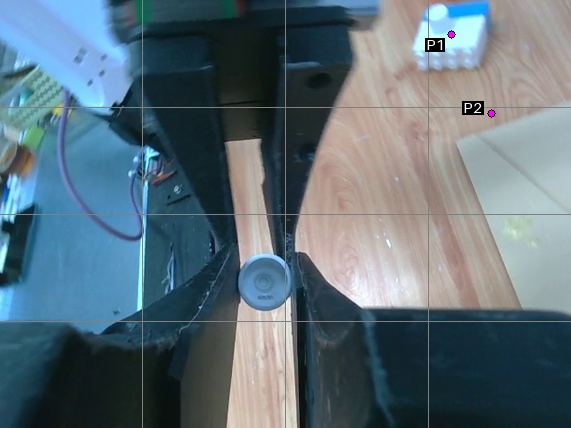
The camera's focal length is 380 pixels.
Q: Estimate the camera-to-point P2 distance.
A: Depth: 379 mm.
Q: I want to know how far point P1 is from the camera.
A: Looks like 398 mm.
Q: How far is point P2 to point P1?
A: My estimate is 95 mm.
